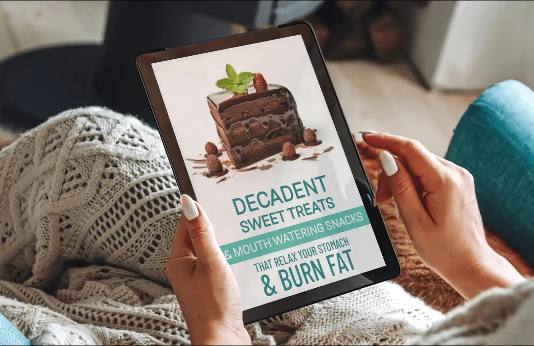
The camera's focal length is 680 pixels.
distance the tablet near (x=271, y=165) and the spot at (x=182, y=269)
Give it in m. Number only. 0.125
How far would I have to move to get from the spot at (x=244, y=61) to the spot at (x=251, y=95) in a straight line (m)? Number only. 0.031
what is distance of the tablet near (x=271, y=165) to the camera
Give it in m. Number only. 0.578
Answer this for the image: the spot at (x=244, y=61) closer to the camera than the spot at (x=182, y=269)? no
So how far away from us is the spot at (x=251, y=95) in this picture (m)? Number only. 0.581
